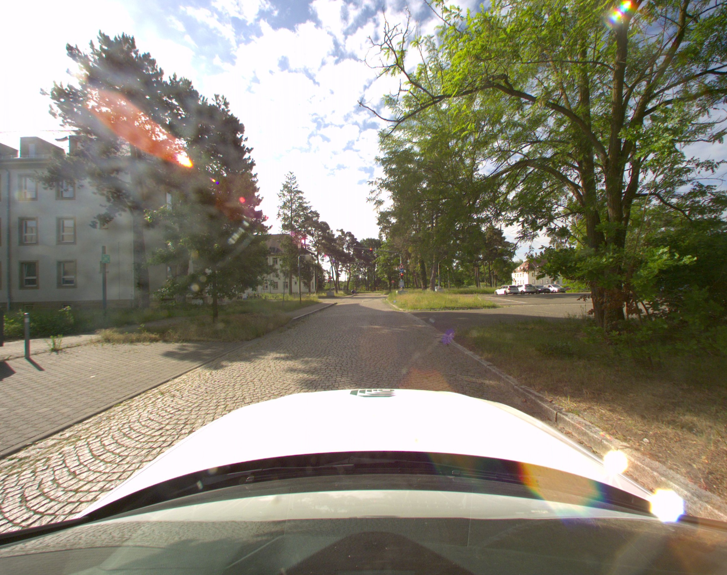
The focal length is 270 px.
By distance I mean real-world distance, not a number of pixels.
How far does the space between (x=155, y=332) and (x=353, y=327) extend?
7.10m

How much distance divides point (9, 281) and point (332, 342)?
102 ft

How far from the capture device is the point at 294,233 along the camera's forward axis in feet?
171

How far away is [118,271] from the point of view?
70.9 feet

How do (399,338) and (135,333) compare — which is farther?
(135,333)

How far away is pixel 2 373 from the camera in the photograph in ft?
18.4

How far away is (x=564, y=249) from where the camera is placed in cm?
470

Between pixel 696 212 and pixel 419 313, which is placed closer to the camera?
pixel 696 212

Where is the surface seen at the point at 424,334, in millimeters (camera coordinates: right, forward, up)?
(1904, 9216, -1619)

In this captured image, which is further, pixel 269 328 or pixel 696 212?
pixel 269 328

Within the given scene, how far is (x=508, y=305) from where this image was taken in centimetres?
2073

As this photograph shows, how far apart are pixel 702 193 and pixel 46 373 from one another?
16385 mm

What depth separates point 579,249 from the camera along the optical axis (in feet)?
13.0

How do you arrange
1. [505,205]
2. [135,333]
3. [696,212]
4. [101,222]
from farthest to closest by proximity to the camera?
[101,222] > [135,333] > [696,212] > [505,205]

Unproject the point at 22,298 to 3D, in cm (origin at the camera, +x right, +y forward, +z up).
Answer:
(-2756, 2164, -98)

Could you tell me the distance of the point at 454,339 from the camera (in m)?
7.74

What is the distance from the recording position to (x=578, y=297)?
4518mm

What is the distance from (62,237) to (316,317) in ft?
77.6

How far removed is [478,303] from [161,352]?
58.3 ft

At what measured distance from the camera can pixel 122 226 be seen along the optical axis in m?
21.6

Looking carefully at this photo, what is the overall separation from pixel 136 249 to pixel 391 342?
24560 mm

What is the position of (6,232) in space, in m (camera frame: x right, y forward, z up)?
(-28.93, 21.69, 4.19)

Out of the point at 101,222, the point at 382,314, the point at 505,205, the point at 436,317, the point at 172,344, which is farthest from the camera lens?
the point at 101,222
